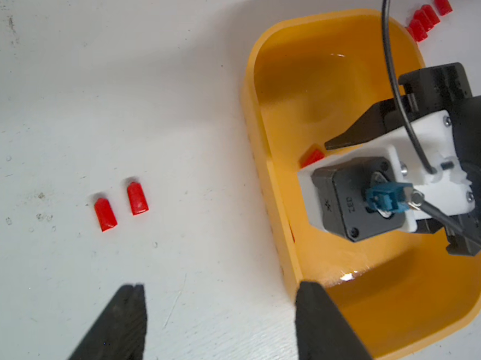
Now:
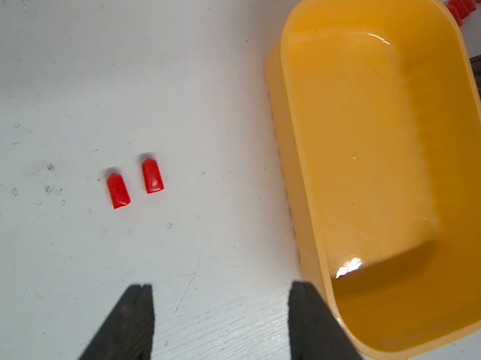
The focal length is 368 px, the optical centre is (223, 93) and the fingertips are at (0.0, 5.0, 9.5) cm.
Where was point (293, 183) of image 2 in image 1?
[270, 200]
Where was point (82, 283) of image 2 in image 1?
[73, 305]
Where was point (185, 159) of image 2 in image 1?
[167, 180]
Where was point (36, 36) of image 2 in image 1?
[25, 75]
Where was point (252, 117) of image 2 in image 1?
[230, 137]
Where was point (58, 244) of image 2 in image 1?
[50, 268]
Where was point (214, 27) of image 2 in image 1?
[191, 56]
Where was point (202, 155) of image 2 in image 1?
[184, 176]
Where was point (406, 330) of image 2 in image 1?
[389, 335]
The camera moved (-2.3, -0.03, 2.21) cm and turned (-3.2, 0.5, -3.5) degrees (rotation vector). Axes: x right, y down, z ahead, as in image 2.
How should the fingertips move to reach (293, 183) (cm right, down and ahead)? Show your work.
Same point in image 1: (270, 200)
Lens distortion: small
Without the rotation = (270, 200) rotated by (3.2, -0.5, 3.5) degrees = (260, 180)
Disparity in x = 260 - 293 = -33 px
Pixels from centre = 260 - 223 = 37 px
Depth = (focal length · move right - pixels from centre · move ahead) / disparity = (368 · (-2.3) - 37 · 2.21) / (-33) = (-846.4 - 81.77) / (-33) = -928.17 / (-33) = 28.1 cm
Right of the camera ≈ 5.3 cm
Down from the camera ≈ 6.5 cm
Offset = (right, down, depth) - fingertips = (5.3, 6.5, 28.1) - (0.0, 5.0, 9.5) = (5.3, 1.5, 18.6) cm
Would closing now pinch that exact spot? no
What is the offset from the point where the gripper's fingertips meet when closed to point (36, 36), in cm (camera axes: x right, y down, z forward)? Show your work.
Same point in image 1: (25, 75)
Lens distortion: small
Without the rotation = (25, 75) rotated by (3.2, -0.5, 3.5) degrees = (22, 42)
Disparity in x = 22 - 36 = -14 px
Pixels from centre = 22 - 223 = -201 px
Depth = (focal length · move right - pixels from centre · move ahead) / disparity = (368 · (-2.3) - (-201) · 2.21) / (-14) = (-846.4 - (-444.21)) / (-14) = -402.19 / (-14) = 28.7 cm
Right of the camera ≈ -14.6 cm
Down from the camera ≈ -4.1 cm
Offset = (right, down, depth) - fingertips = (-14.6, -4.1, 28.7) - (0.0, 5.0, 9.5) = (-14.6, -9.1, 19.2) cm
Would closing now pinch that exact spot? no
